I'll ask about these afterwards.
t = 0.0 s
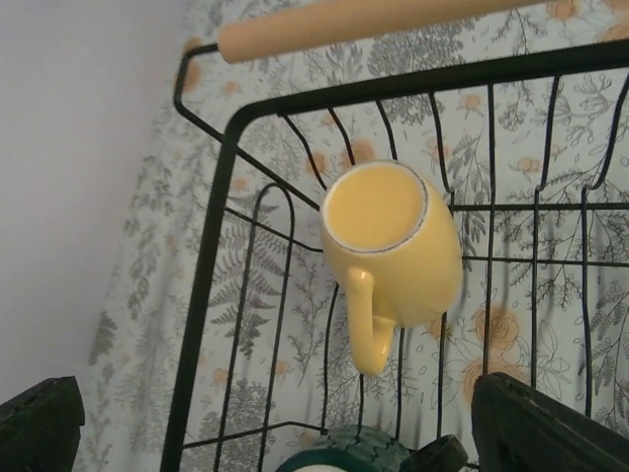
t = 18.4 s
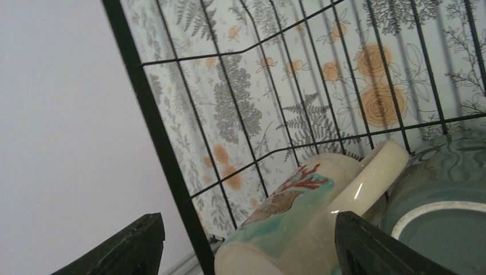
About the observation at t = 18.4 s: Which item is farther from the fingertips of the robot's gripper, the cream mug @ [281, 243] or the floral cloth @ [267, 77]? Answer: floral cloth
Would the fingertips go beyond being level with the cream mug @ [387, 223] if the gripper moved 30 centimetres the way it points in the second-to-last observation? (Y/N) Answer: Y
